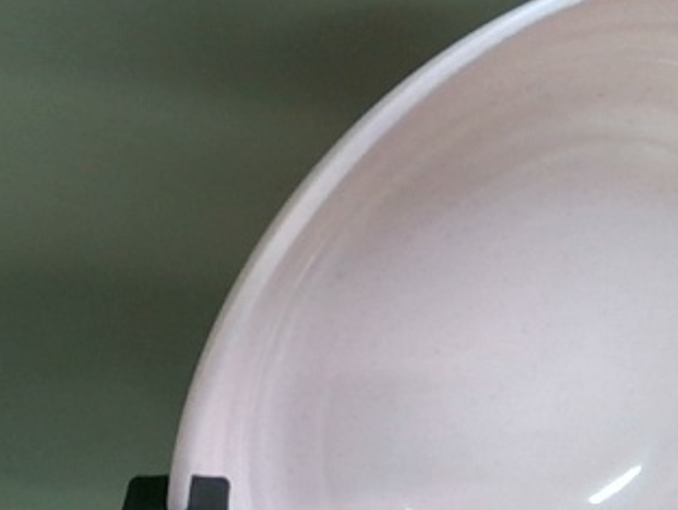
If I'm looking through this camera, how far away is the point at 38,389? In cm, please. Number only.
29.0

In three-dimensional space, how far apart are the point at 1,147 and the point at 258,476? In cm, please. Number only.
14.5

What distance is there between the point at 517,251 and the point at 35,362? In cm, please. Number only.
18.1

Which has the larger distance to the camera, the point at 35,362 or the point at 613,179?
point at 35,362

Compute the depth of the point at 258,476 in camera coordinates. In cm, please. Number only.
16.9

Seen from the camera, which is farther off, the point at 517,251 or the point at 1,147?
point at 1,147

depth from camera for the point at 530,476
In cm, please. Number only.
20.5

